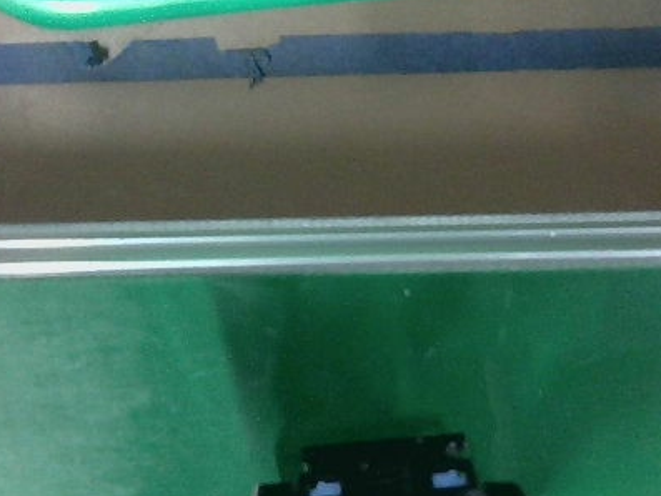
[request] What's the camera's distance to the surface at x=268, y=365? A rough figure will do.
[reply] 14cm
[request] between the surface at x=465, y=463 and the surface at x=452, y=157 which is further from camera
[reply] the surface at x=452, y=157
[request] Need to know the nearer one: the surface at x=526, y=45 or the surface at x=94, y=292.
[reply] the surface at x=94, y=292
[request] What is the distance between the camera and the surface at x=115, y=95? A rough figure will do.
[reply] 20cm
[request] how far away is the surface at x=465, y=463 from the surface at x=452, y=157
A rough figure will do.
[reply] 9cm
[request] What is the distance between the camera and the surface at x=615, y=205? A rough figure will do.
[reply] 21cm
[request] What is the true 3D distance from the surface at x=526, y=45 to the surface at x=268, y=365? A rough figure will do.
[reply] 11cm
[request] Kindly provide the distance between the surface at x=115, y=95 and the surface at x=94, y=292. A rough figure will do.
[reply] 7cm
